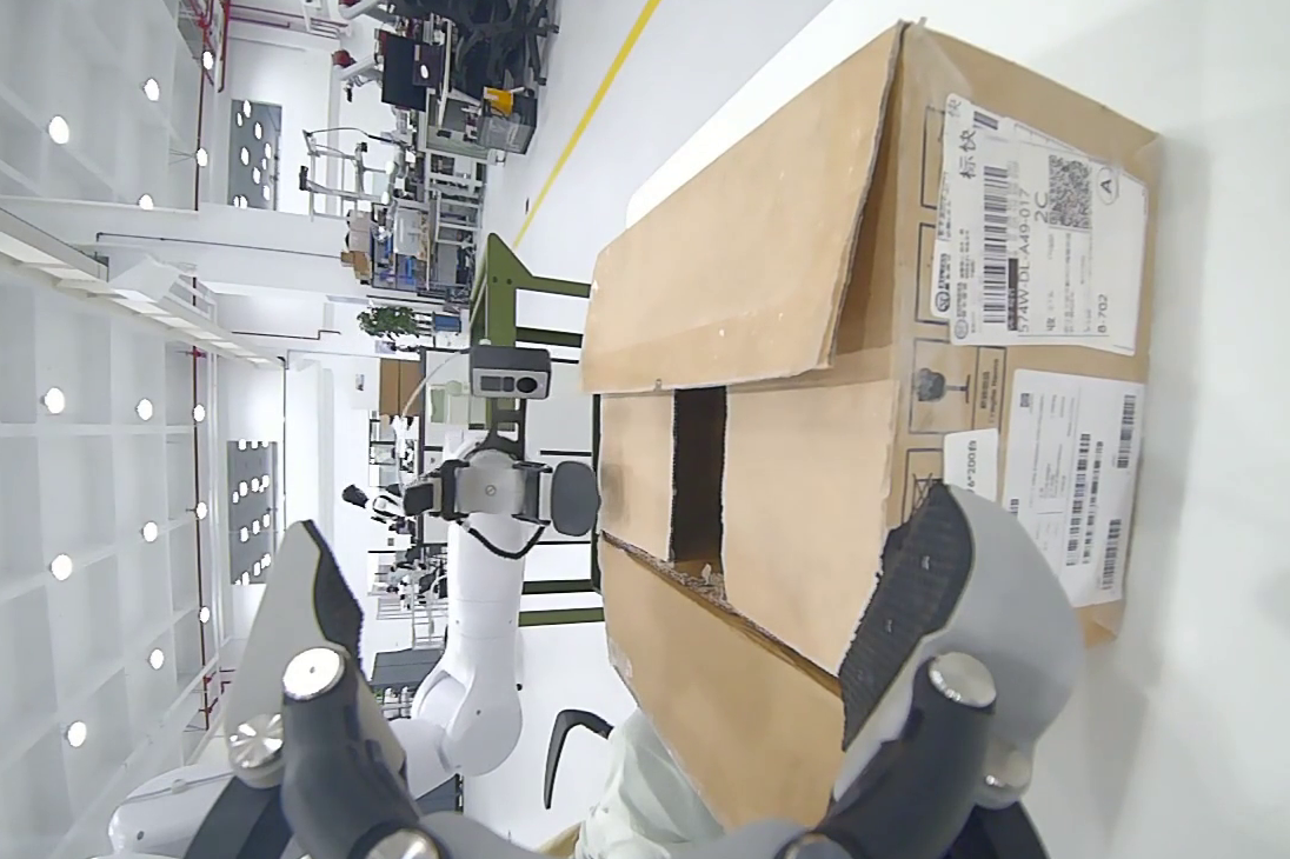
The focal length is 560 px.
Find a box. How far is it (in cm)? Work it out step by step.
Position in the image: (779, 365)
Endpoints: (838, 664), (892, 30)
Size in the image = sqrt((892 - 838)^2 + (664 - 30)^2) = 636 px
True size ≈ 22.4 cm
Depth = focal length * true size / size in the image = 560 * 22.4 / 636 = 19.7 cm
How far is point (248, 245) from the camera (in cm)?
520.8
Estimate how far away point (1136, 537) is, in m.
0.25
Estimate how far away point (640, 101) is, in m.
2.23
